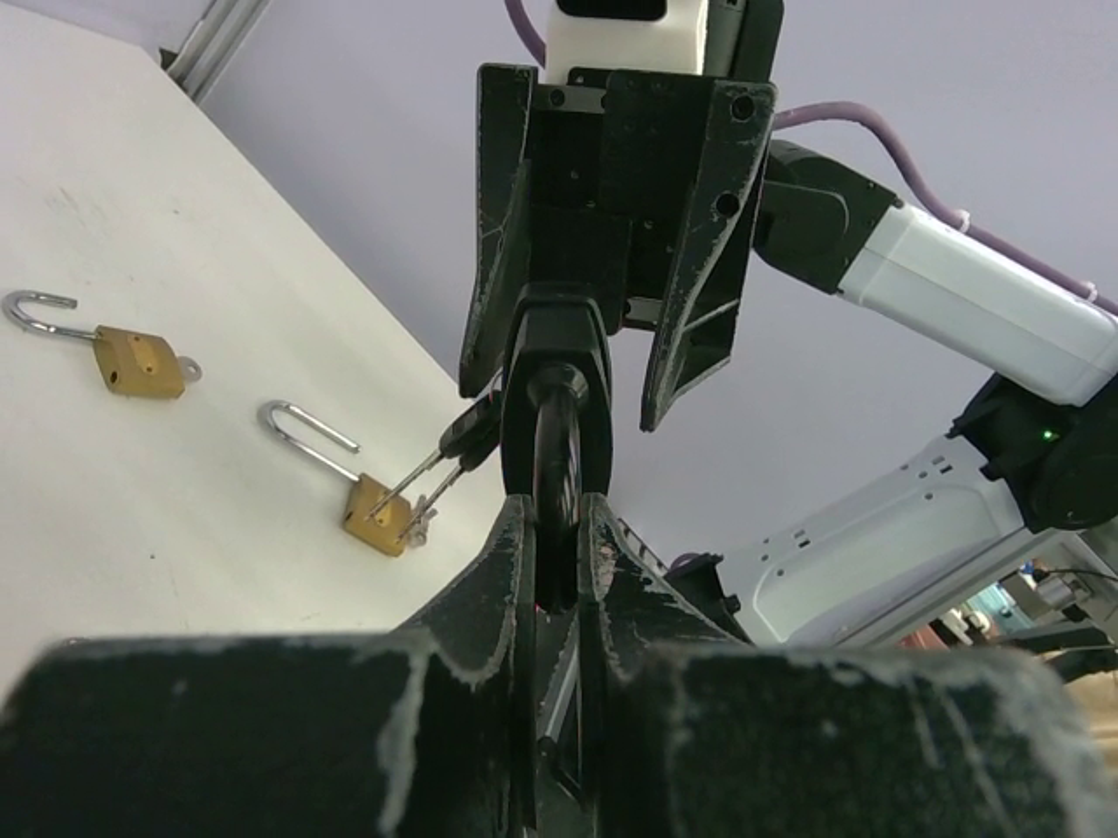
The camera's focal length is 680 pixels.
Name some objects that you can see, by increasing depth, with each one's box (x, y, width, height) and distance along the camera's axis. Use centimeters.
1. brass padlock: [3, 292, 198, 108]; 39.8 cm
2. brass padlock: [259, 400, 176, 157]; 47.9 cm

